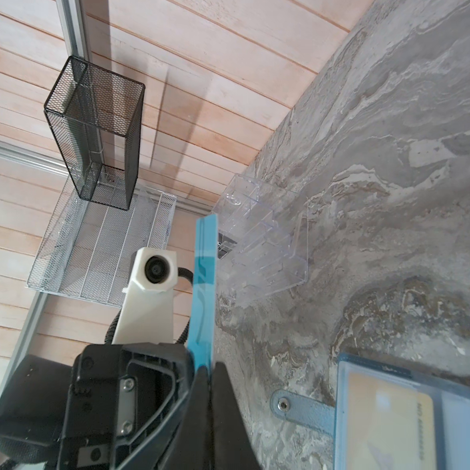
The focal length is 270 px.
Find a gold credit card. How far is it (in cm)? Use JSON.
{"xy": [391, 425], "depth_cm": 15.9}
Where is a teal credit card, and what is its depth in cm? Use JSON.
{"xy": [207, 224], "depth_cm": 11.6}
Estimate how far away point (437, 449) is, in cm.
13.7
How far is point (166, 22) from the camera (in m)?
0.425
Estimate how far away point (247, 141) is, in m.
0.615
